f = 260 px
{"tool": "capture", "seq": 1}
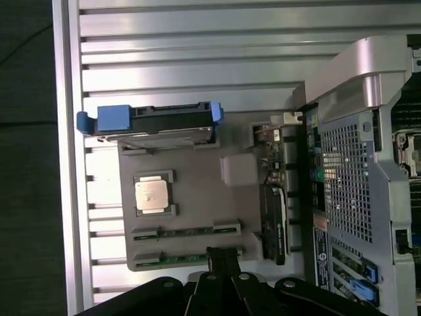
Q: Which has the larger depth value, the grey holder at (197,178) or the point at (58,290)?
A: point at (58,290)
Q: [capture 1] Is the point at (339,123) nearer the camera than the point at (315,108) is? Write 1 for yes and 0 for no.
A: 1
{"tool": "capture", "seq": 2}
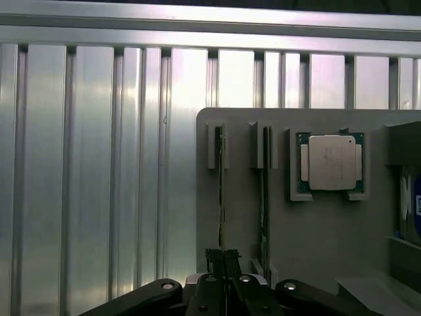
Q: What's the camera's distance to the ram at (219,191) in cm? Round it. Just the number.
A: 20
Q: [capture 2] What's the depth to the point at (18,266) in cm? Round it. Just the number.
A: 21
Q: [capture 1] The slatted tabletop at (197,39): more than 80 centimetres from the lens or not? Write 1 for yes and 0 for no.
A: 0
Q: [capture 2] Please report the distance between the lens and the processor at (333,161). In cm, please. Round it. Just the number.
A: 20
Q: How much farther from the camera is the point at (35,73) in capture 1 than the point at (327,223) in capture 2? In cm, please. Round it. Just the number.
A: 101
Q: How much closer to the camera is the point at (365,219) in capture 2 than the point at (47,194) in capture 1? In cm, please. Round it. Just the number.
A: 98
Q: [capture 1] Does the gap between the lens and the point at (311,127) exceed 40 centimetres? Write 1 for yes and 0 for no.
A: 0
